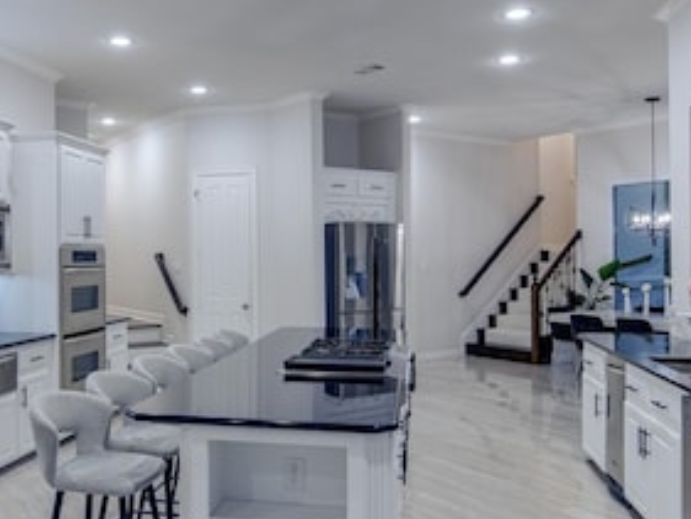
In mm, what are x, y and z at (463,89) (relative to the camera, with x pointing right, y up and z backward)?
(1181, 1768, -7471)

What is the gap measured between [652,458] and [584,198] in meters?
6.95

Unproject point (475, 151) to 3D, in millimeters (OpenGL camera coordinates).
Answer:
(1849, 1594, -10592)

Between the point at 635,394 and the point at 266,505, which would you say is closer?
the point at 266,505

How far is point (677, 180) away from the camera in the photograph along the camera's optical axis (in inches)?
192

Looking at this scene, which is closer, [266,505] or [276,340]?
[266,505]

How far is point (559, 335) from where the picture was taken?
9503 millimetres

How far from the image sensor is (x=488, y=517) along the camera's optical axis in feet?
13.5

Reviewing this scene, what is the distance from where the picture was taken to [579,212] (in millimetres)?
10378

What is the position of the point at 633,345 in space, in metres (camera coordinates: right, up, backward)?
(1.77, -0.54, -4.67)

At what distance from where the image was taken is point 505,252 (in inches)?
430

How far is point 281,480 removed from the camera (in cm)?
287

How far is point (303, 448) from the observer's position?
9.12 ft

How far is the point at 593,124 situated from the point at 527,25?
4860 mm

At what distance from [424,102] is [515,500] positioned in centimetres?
482

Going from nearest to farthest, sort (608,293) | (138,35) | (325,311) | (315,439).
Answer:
1. (315,439)
2. (138,35)
3. (325,311)
4. (608,293)

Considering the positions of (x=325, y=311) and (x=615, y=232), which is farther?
(x=615, y=232)

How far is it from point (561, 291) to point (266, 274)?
16.6ft

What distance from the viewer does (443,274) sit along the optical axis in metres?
10.2

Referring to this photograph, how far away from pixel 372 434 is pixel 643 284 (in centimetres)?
838

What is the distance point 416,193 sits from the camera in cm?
995

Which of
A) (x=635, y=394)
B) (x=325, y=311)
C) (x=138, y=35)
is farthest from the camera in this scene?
(x=325, y=311)

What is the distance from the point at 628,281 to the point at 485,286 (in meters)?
1.88
